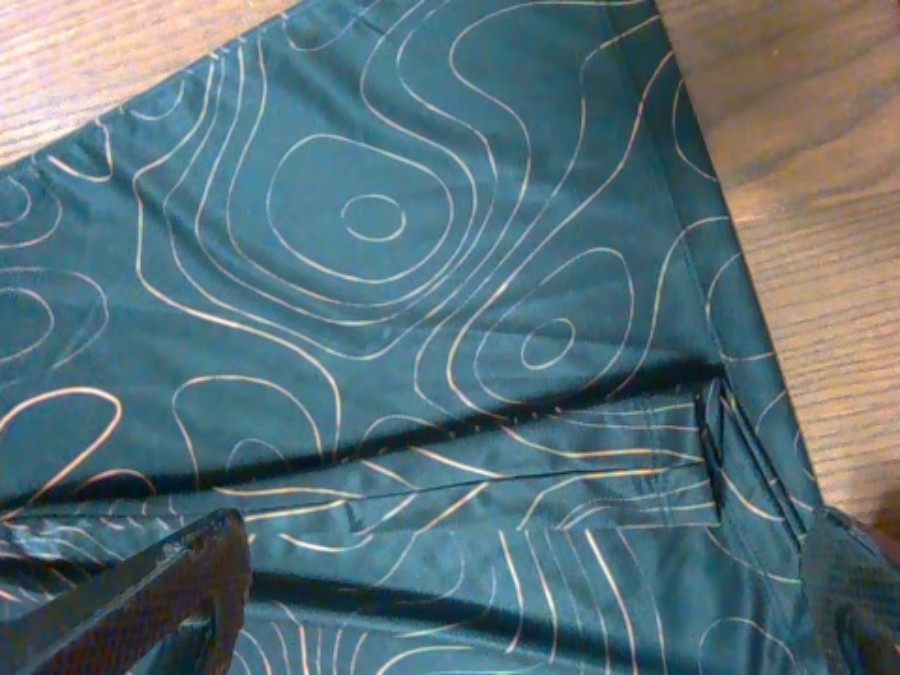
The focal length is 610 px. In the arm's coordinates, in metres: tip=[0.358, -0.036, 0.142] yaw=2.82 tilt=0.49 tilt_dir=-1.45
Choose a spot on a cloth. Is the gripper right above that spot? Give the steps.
Cloth: at (345, 302)
Spot straight below the gripper: (608, 425)
Offset right in the picture ≈ -0.117 m
Offset up in the picture ≈ 0.050 m
Picture right, in the arm's axes = (cos(yaw), sin(yaw)) = (cos(2.82), sin(2.82)) = (-0.949, 0.316)
Picture up, in the arm's axes = (-sin(yaw), cos(yaw)) = (-0.316, -0.949)
Move = offset right × picture right + offset up × picture up = -0.117 × (-0.949, 0.316) + 0.050 × (-0.316, -0.949) = (0.095, -0.084) m
Target = tip + move = (0.358, -0.036) + (0.095, -0.084) = (0.453, -0.120) m
Length of the move = √(0.095² + (-0.084)²) = 0.127 m
Lined up (within 0.02 m)? 0.127 ≥ 0.02, so no
